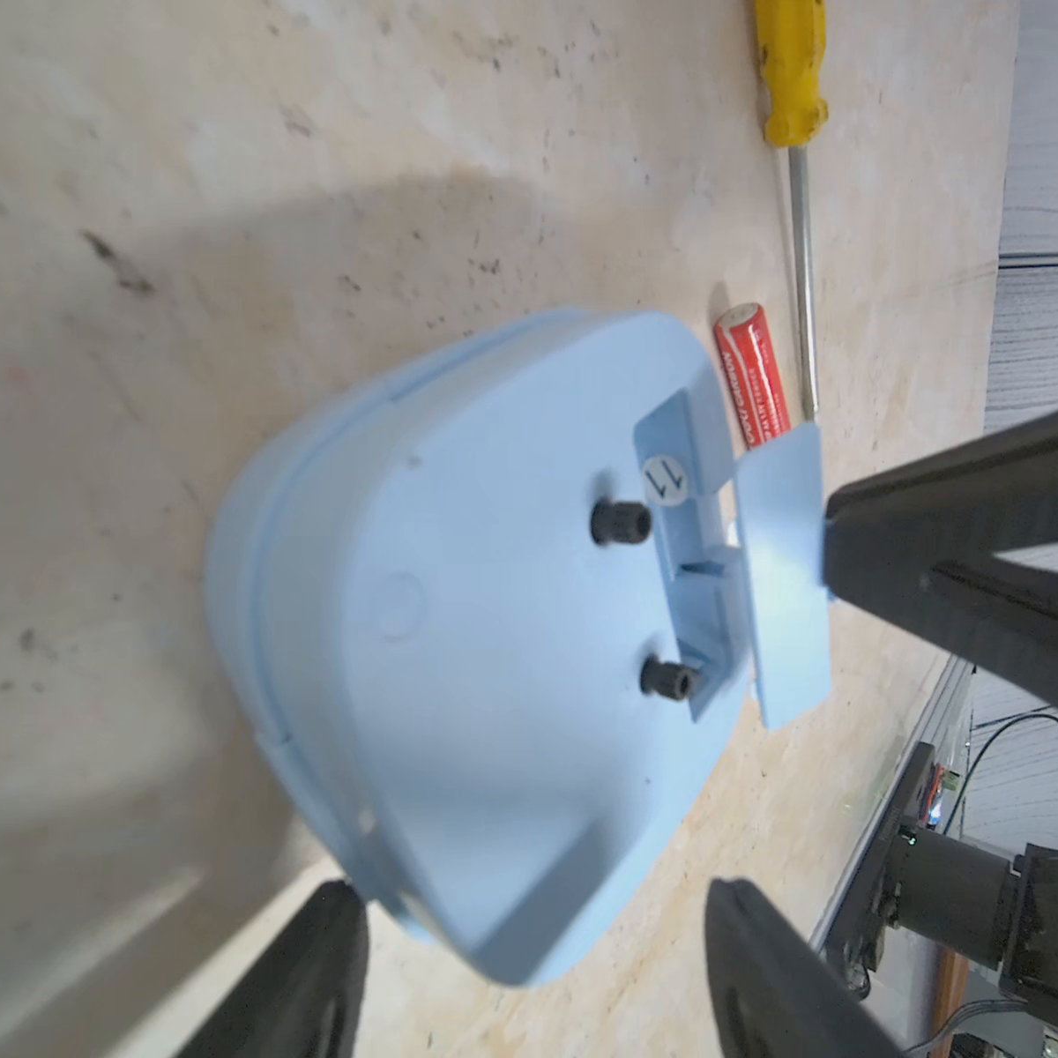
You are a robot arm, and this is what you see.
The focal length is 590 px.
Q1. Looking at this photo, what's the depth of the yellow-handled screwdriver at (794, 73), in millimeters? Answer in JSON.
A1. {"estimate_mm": 163}

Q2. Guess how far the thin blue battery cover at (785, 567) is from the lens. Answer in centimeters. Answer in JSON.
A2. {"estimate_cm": 9.2}

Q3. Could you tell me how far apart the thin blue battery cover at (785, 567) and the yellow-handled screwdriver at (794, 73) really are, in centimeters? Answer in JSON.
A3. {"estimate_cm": 14.9}

